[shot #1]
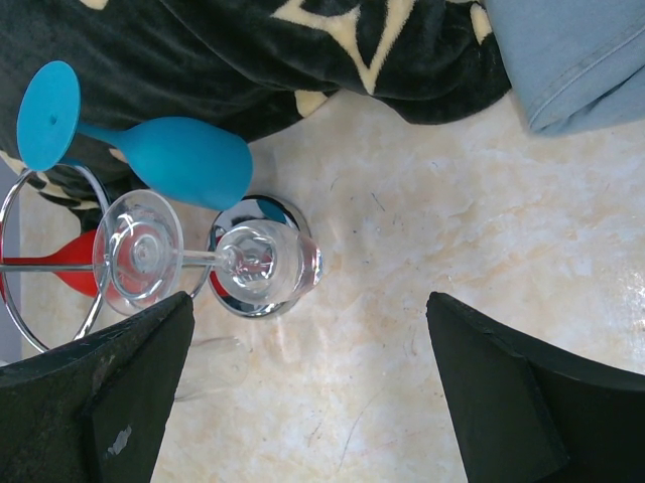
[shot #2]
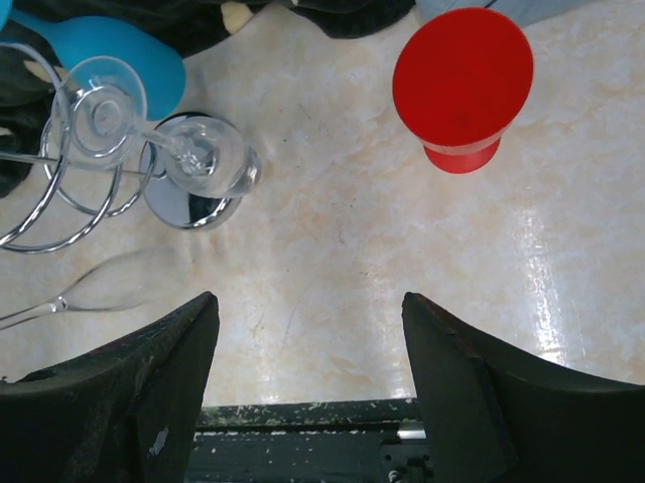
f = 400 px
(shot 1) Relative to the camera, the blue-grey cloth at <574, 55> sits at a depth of 29 cm.
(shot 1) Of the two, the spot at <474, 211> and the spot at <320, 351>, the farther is the spot at <320, 351>.
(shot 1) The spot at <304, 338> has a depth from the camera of 43 cm.
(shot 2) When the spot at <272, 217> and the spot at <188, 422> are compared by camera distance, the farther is the spot at <272, 217>.
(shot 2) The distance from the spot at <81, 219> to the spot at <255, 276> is 28 cm.
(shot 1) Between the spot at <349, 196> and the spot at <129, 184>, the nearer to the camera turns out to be the spot at <349, 196>.
